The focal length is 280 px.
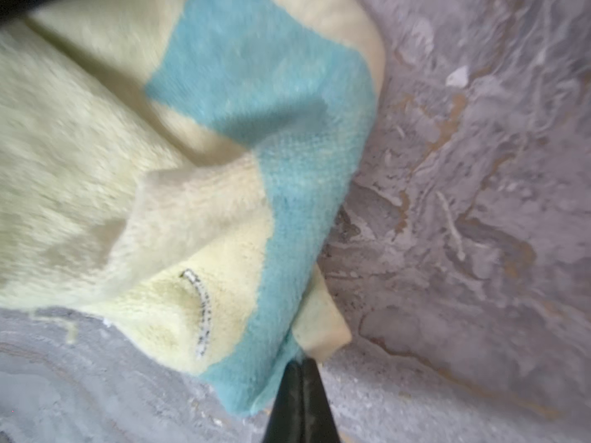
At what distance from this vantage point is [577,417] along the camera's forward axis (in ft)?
0.29

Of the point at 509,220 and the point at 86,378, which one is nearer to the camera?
the point at 509,220

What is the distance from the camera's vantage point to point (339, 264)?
10.6 centimetres

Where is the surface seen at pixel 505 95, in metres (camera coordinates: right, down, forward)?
(0.063, -0.036, 0.082)

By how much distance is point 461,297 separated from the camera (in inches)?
3.73

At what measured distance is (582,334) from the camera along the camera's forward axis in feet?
0.28

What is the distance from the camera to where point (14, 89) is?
0.09 meters

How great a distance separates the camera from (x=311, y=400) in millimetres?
73

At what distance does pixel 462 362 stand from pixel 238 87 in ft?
0.39

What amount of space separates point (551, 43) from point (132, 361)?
0.21 m

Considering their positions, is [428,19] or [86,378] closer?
[428,19]

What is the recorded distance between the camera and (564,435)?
0.301 feet

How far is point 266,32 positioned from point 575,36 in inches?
3.51

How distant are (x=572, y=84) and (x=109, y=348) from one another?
216 mm

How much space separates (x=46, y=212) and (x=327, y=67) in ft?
0.33

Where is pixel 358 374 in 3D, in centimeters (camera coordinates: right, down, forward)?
(2.5, 5.6, 11.0)

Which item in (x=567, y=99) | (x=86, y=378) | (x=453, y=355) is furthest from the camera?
(x=86, y=378)

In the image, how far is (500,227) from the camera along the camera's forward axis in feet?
0.29

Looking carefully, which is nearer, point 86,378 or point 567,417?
point 567,417

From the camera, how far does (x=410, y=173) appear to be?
94mm

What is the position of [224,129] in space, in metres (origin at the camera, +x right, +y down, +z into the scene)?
(-0.024, -0.030, 0.096)

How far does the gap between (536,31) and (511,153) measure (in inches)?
1.26

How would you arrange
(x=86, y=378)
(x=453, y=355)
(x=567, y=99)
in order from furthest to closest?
(x=86, y=378)
(x=453, y=355)
(x=567, y=99)
